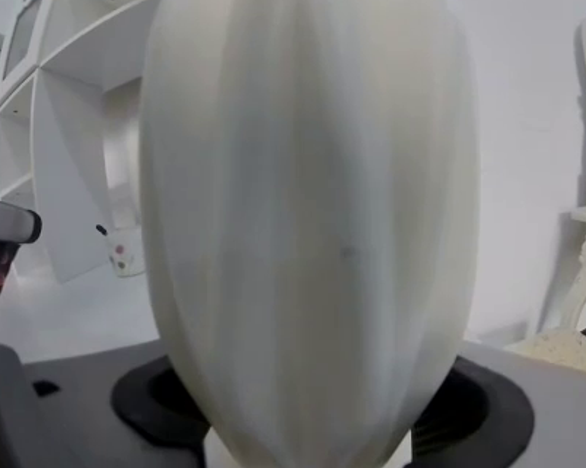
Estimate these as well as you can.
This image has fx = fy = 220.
pixel column 510, row 287 compared to pixel column 483, row 143, nearer:
pixel column 483, row 143
d(pixel column 129, row 174, pixel column 136, row 104) (centimeters):
21.7
camera depth of pixel column 506, row 174 (centimeters):
44.6
pixel column 496, row 314 z-depth (centimeters):
54.7
distance camera to pixel column 136, row 104 (centimeters):
55.1
closest to lens, pixel column 518, row 199 or pixel column 129, row 174:
pixel column 518, row 199
range pixel column 518, row 199 to pixel column 496, row 314 (centimeters):
39.5
distance between pixel column 483, row 143 and pixel column 510, row 287 (centimeters):
48.5
